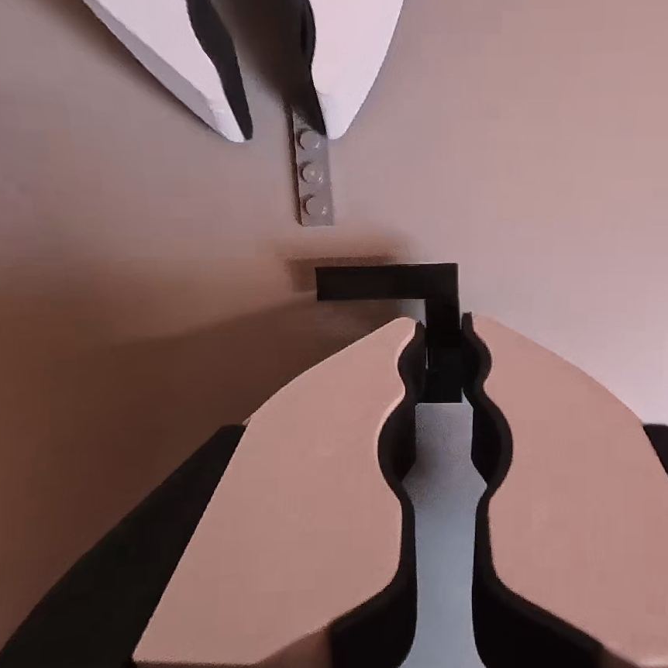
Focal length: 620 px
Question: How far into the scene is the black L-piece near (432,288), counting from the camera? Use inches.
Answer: 5.5 inches

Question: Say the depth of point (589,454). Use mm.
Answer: 84 millimeters

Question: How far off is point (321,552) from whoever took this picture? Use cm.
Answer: 7.6 centimeters

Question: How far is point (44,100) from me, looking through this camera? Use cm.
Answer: 17.4 centimeters

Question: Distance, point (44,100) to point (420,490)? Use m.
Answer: 0.136 meters

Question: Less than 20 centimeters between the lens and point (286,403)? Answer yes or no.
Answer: Yes

